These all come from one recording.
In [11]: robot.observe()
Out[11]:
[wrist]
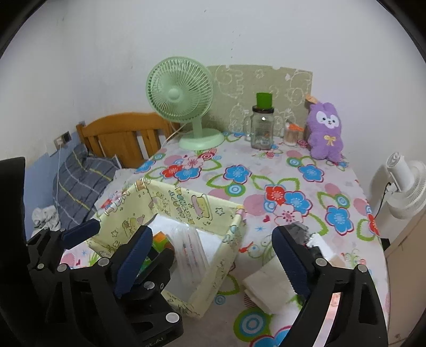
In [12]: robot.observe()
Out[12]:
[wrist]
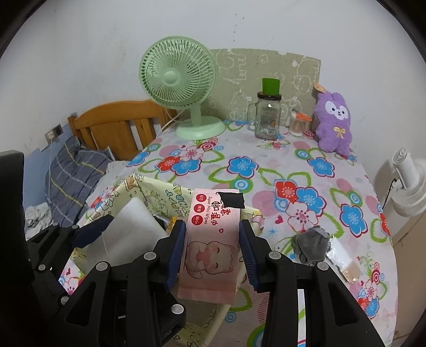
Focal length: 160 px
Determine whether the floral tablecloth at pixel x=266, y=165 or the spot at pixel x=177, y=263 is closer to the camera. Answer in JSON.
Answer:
{"value": "spot at pixel x=177, y=263"}
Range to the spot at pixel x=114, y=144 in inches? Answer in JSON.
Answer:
{"value_in": 33.7}
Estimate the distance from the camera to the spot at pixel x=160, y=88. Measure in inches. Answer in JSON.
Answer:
{"value_in": 14.4}
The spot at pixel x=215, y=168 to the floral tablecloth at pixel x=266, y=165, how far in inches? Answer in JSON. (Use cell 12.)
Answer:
{"value_in": 4.9}
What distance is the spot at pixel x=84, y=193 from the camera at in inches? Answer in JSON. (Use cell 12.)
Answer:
{"value_in": 26.1}
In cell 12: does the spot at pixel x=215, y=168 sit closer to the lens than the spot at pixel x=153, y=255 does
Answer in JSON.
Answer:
{"value": false}
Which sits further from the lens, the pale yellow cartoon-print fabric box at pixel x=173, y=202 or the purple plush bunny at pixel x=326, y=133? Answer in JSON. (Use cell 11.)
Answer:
{"value": "purple plush bunny"}
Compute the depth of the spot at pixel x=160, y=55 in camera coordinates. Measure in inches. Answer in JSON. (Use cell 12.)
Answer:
{"value_in": 11.9}
